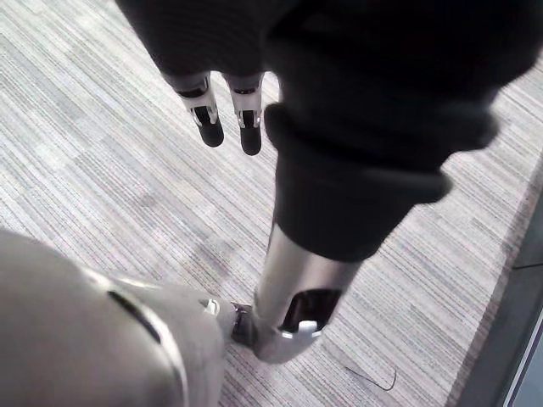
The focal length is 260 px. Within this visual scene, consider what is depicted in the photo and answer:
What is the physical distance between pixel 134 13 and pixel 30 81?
2.650ft

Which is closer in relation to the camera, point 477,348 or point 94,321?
point 94,321

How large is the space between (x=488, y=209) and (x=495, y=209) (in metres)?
0.02

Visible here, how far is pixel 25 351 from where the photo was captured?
8.1cm

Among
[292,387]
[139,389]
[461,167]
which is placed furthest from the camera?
[461,167]

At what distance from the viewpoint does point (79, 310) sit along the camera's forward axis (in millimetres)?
106

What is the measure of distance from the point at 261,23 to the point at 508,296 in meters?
0.70

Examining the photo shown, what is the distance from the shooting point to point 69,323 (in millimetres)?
98

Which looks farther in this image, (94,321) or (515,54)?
(94,321)

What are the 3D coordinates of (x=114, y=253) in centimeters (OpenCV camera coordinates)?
(-31.2, 8.0, 48.8)

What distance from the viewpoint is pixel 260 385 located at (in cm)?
44.0

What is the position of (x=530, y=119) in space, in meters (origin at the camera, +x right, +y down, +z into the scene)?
(0.790, -0.285, 0.795)

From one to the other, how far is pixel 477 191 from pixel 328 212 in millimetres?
716

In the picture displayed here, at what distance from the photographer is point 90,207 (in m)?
0.51

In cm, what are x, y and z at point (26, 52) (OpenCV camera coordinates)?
(-62.8, -39.3, 62.3)

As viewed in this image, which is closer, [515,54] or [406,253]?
[515,54]

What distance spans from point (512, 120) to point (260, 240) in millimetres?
863

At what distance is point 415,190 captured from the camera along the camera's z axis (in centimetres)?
11.5

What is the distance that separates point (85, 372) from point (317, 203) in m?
0.12

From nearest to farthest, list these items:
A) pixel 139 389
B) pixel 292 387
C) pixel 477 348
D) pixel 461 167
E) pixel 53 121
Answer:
pixel 139 389, pixel 292 387, pixel 477 348, pixel 53 121, pixel 461 167

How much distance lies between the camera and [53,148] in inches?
21.58

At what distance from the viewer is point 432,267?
0.56m

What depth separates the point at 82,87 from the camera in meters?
0.61
